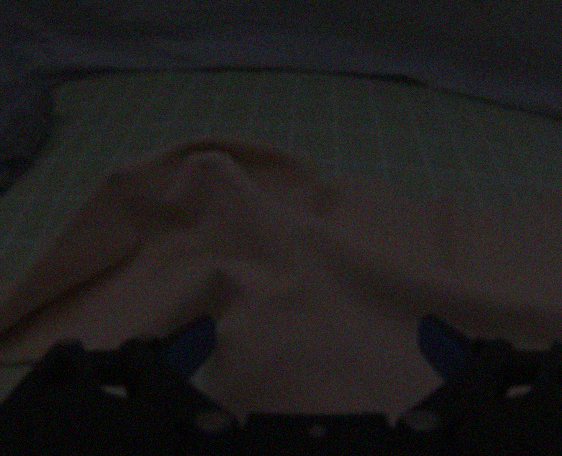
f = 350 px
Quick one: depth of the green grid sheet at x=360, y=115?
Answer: About 31.8 centimetres.
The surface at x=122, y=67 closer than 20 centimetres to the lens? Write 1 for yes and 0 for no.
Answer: 0
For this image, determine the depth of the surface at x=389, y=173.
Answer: About 26.9 centimetres.
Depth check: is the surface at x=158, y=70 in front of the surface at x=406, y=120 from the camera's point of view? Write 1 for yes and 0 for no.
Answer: 0
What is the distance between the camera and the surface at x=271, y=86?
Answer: About 35.2 centimetres.
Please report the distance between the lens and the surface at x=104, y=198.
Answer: About 18.6 centimetres.
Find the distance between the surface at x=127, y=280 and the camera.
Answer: About 19.3 centimetres.
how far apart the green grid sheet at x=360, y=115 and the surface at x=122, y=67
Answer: About 30.0 centimetres.
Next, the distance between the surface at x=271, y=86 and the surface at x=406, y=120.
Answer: About 14.3 centimetres.
